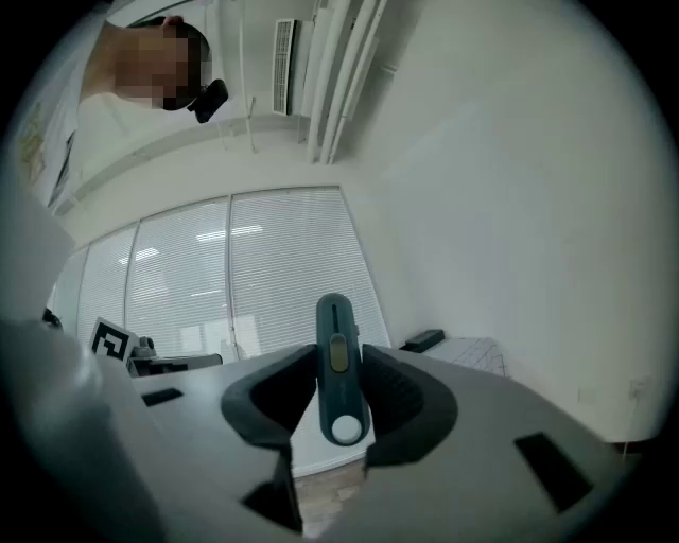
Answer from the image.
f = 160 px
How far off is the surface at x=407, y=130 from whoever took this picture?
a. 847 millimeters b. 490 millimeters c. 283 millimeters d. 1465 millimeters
a
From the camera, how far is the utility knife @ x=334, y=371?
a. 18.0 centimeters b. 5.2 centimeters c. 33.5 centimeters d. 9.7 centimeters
d
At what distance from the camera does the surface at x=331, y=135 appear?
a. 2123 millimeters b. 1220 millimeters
b
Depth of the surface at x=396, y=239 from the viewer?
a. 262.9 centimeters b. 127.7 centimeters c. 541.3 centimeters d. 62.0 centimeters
b
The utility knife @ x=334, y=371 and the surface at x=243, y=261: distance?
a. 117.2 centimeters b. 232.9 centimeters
a
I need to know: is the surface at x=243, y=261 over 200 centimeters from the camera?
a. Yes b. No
b
